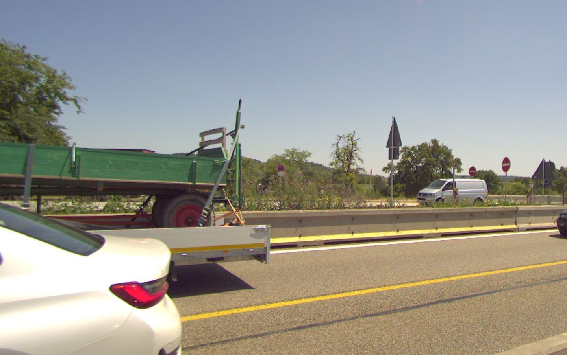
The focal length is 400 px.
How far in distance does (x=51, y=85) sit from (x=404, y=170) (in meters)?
56.7

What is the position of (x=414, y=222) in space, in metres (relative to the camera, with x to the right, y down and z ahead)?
(3.71, 1.23, 11.04)

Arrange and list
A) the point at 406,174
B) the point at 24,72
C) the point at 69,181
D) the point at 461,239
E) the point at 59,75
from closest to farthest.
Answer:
1. the point at 69,181
2. the point at 461,239
3. the point at 24,72
4. the point at 59,75
5. the point at 406,174

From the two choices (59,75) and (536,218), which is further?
(59,75)

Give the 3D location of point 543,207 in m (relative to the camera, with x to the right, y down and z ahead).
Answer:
(9.41, 1.03, 13.71)

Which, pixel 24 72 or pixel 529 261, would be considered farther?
pixel 24 72

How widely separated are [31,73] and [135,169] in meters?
40.1

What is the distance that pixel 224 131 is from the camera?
6649mm

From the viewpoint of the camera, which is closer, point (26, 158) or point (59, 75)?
point (26, 158)

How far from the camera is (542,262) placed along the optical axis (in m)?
7.37

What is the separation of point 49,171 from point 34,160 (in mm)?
190

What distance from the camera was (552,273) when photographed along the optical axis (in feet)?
21.0

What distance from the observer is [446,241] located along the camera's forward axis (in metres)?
9.89

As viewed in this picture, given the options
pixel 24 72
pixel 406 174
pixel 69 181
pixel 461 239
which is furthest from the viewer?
pixel 406 174

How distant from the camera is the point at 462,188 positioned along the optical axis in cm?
2590

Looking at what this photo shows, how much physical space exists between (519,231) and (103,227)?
12.8 metres

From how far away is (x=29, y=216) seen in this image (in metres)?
2.26

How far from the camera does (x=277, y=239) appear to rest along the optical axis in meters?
5.79

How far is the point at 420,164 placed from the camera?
235 ft

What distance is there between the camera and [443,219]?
11.5 meters

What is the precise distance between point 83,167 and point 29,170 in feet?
1.73

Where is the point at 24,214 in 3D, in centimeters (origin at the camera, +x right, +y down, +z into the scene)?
(-140, 19, 231)

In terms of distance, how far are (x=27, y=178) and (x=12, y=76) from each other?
129 ft
